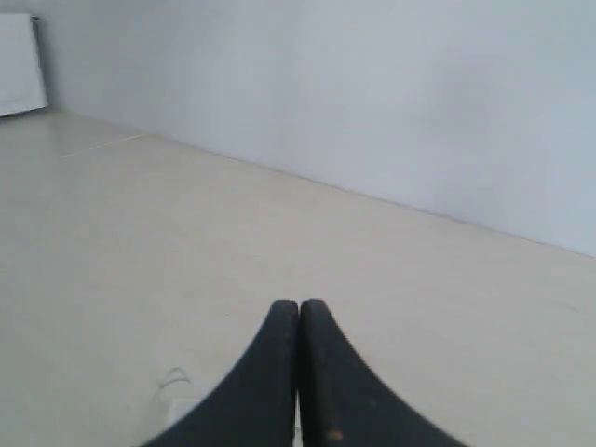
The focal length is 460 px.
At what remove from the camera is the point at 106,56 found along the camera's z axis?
1126mm

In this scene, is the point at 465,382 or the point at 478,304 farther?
the point at 478,304

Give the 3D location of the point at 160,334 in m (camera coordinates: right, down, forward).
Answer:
(-0.140, 0.133, 0.475)

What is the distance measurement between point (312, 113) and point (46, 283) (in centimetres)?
49.4

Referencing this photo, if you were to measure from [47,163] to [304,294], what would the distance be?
64.2cm

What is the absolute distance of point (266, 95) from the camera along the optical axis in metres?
0.866

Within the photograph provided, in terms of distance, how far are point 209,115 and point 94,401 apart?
682mm

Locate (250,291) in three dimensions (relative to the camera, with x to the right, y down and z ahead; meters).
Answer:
(-0.055, 0.101, 0.544)

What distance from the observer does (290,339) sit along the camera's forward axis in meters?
0.094

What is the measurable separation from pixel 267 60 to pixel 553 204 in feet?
1.714

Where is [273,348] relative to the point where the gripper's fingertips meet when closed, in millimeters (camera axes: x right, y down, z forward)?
(-4, -4, -30)

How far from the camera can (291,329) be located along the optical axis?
0.323ft

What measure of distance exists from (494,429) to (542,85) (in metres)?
0.424

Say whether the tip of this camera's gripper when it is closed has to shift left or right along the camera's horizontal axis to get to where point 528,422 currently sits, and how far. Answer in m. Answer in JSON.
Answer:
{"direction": "right", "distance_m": 0.193}

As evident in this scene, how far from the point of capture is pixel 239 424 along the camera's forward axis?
0.216 feet

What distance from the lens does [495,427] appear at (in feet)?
1.244

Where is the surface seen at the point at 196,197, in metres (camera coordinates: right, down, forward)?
(-0.168, -0.013, 0.775)

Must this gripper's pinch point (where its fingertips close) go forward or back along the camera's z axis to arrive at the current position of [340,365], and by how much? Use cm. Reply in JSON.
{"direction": "back", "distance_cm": 3.6}

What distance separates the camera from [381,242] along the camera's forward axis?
2.123 ft

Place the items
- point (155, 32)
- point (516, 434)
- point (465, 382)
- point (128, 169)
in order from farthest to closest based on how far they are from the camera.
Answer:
point (155, 32) → point (128, 169) → point (465, 382) → point (516, 434)

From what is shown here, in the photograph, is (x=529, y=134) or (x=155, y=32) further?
(x=155, y=32)

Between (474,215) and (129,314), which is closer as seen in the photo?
(129,314)

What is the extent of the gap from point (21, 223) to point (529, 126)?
72.7 cm

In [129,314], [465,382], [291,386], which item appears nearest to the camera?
[291,386]

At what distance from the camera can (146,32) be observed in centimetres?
100.8

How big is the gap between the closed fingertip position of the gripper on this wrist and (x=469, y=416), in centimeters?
33.8

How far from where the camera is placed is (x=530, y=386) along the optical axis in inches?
16.51
